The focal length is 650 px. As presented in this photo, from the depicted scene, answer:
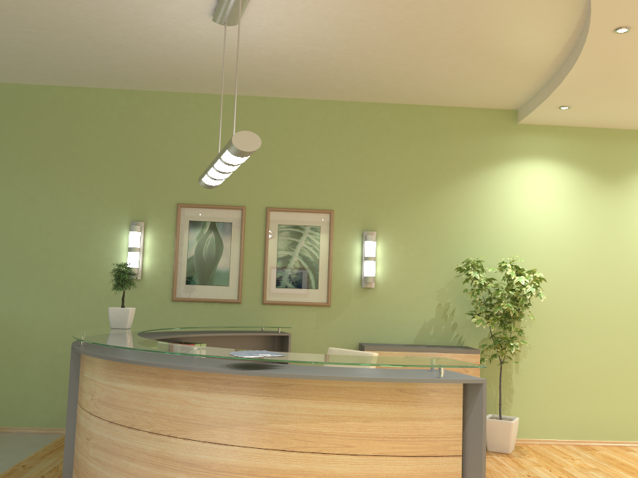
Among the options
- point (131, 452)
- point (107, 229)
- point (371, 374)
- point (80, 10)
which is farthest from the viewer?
point (107, 229)

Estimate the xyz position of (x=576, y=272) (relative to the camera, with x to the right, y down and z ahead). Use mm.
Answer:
(2711, 354, 6807)

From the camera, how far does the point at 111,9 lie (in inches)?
190

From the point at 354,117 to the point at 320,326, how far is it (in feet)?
7.26

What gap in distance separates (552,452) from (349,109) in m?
4.00

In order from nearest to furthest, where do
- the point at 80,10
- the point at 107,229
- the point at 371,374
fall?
the point at 371,374, the point at 80,10, the point at 107,229

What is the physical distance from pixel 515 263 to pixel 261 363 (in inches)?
168

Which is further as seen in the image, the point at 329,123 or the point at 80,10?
the point at 329,123

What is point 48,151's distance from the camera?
663cm

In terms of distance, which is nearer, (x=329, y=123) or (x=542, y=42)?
(x=542, y=42)

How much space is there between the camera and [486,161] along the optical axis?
686cm

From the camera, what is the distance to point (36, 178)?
660cm

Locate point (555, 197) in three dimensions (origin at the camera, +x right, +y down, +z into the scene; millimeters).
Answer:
(2509, -443, 6867)

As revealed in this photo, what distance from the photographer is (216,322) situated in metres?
6.56

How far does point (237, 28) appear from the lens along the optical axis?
16.7 feet

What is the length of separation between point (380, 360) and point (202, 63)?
3.85 m

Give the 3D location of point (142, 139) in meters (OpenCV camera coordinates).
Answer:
(-1.82, -1.02, 6.69)

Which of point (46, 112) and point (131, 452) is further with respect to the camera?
point (46, 112)

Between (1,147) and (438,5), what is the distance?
4603 mm

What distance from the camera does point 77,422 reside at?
3.89 metres

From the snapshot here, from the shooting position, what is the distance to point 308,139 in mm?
6782

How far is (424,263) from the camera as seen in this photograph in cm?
673

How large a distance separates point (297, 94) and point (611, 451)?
4774 millimetres
